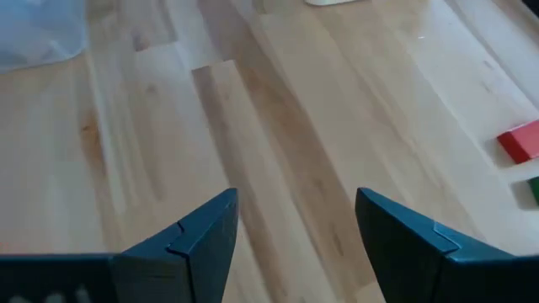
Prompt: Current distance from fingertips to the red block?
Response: 24.7 cm

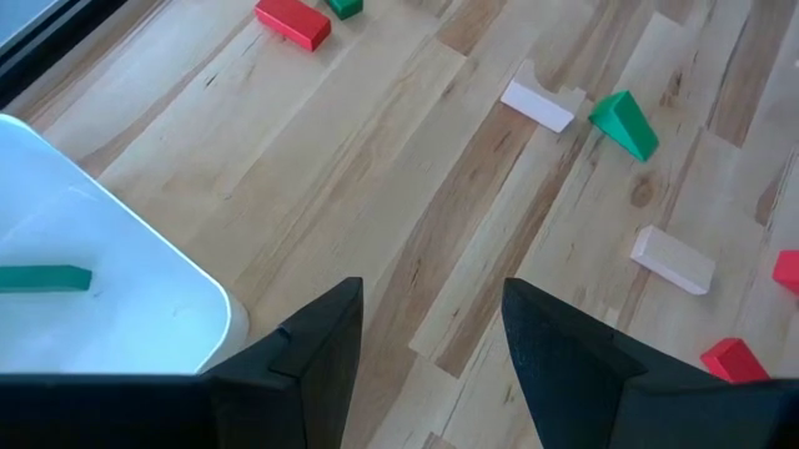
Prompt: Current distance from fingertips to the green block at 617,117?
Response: 32.1 cm

